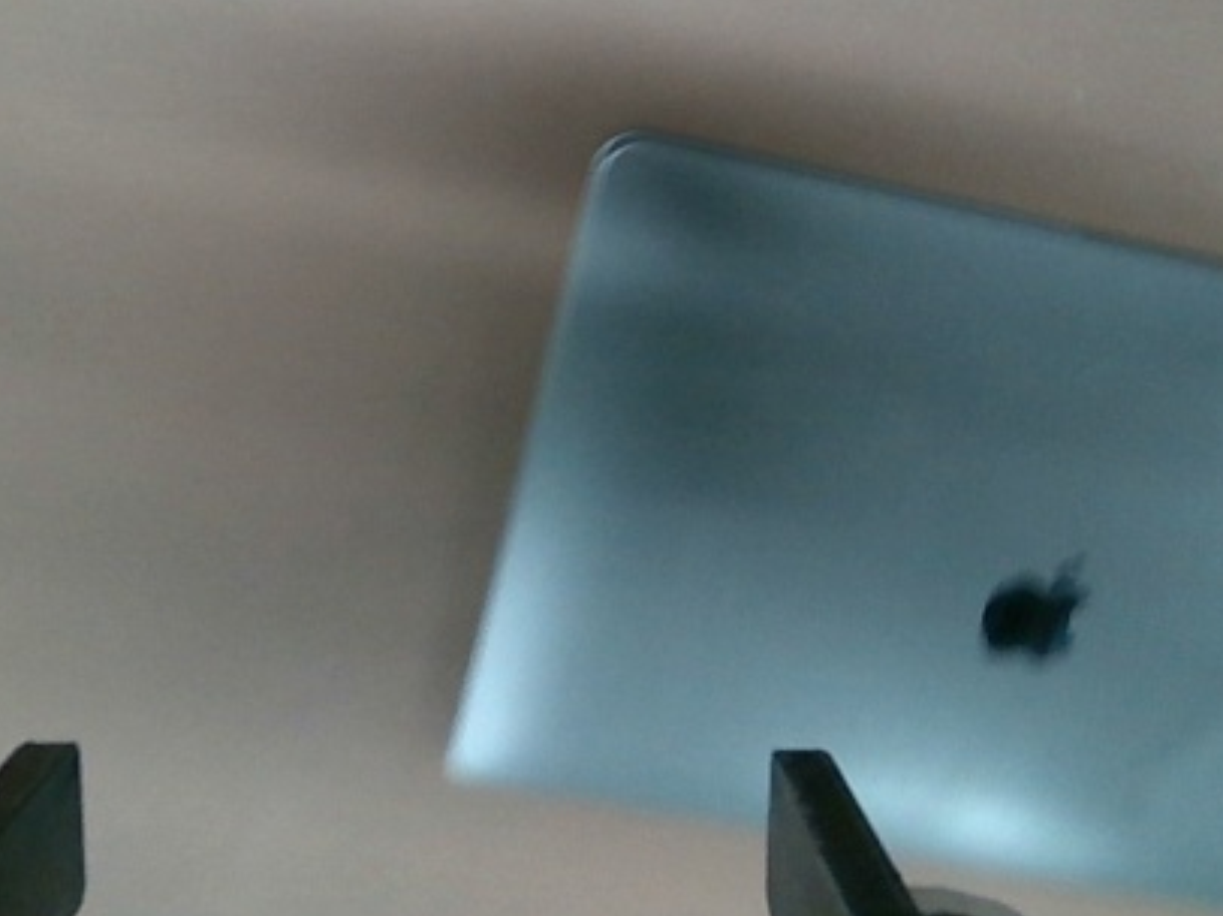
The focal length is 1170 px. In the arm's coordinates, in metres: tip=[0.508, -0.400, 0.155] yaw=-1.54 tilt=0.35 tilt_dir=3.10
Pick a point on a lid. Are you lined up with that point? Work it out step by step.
Lid: pixel (977, 525)
Spot straight below the gripper: (476, 311)
Error right in the image ~ 0.137 m
Error up in the image ~ -0.063 m
Image right, in the arm's axes = (cos(yaw), sin(yaw)) = (cos(-1.54), sin(-1.54)) = (0.031, -1.000)
Image up, in the arm's axes = (-sin(yaw), cos(yaw)) = (1.000, 0.031)
Move = error right * image right + error up * image up = 0.137 * (0.031, -1.000) + (-0.063) * (1.000, 0.031) = (-0.059, -0.139) m
Target = tip + move = (0.508, -0.400) + (-0.059, -0.139) = (0.449, -0.539) m
Length of the move = sqrt((-0.059)**2 + (-0.139)**2) = 0.151 m
Lined up (within 0.02 m)? 0.151 >= 0.02, so no
